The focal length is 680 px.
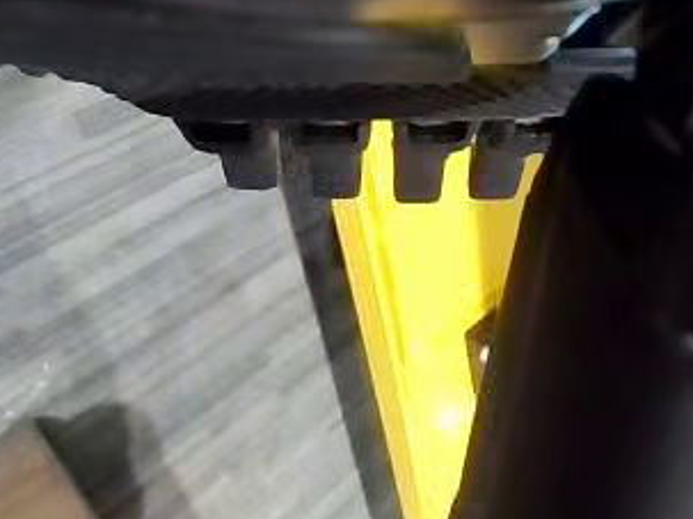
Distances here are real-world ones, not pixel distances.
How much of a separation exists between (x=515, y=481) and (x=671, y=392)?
2.1 cm

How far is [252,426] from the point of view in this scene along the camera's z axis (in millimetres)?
1042

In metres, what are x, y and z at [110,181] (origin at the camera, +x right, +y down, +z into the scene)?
(-0.255, -0.084, 0.755)

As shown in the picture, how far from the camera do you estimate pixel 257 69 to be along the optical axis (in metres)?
0.063

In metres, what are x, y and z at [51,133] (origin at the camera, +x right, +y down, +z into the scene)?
(-0.294, -0.126, 0.697)

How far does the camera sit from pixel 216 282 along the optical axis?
0.898 metres

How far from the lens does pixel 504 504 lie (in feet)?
0.223

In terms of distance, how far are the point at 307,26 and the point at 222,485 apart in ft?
3.499

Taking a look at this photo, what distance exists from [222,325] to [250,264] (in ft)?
0.299

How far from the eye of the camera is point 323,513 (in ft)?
4.089

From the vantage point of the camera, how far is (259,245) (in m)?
0.924

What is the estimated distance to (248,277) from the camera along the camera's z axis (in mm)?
931

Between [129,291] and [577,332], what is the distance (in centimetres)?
80.8

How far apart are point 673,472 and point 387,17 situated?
0.134 ft

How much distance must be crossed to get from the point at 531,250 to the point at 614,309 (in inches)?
0.56

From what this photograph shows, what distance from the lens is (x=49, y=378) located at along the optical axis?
2.583 feet

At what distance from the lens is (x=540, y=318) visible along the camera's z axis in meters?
0.063

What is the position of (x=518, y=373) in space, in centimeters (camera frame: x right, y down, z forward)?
(1.7, 1.1, 6.6)
